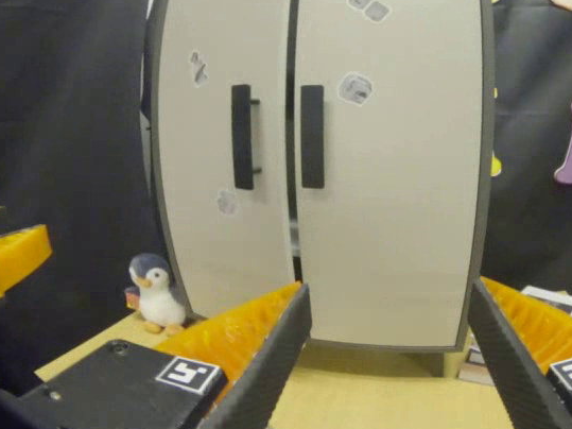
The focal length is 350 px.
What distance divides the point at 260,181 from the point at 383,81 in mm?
220

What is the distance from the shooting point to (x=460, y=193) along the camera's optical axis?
39.2 centimetres

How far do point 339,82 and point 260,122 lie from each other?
11.9 centimetres

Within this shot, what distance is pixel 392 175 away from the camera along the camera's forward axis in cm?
40.5

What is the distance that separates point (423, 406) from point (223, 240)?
0.46 metres

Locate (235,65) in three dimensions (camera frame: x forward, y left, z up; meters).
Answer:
(0.424, 0.081, 0.224)

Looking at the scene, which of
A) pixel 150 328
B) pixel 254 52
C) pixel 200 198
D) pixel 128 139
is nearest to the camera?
pixel 254 52

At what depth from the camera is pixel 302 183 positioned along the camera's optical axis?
44.0cm

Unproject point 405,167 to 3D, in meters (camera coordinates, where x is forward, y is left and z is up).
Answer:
(0.397, -0.147, 0.065)

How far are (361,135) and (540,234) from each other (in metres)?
0.82

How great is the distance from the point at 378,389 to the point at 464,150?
0.50 meters

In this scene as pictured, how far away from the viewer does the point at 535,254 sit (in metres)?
0.85

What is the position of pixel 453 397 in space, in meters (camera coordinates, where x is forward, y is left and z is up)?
(0.465, -0.252, -0.384)

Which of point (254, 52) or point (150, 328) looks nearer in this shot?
point (254, 52)

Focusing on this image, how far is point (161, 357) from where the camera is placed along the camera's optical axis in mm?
87

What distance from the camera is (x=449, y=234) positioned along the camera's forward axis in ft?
1.36

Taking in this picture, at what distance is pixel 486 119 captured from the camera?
350 millimetres

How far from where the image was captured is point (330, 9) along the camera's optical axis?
0.35 m

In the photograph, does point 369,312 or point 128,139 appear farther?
point 128,139

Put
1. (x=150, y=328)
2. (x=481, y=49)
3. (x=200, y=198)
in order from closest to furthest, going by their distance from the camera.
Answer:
(x=481, y=49)
(x=200, y=198)
(x=150, y=328)

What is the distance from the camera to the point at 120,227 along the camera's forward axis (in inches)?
42.95

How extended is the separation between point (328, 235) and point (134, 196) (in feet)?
2.92

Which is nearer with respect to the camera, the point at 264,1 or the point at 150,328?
the point at 264,1
